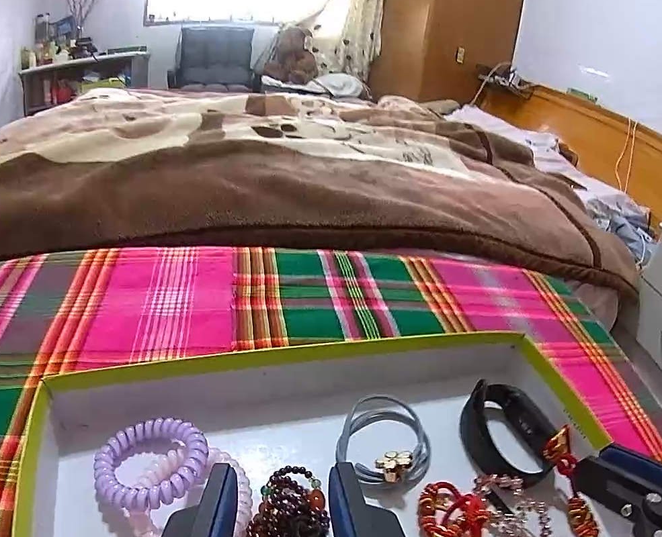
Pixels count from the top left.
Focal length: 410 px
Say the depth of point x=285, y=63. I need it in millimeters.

2433 mm

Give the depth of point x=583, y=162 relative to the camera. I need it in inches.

58.7 in

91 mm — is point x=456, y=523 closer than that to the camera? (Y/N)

N

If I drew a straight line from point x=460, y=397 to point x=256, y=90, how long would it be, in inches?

95.7 in

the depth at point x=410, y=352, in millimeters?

221 mm

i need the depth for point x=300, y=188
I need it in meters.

0.675 m

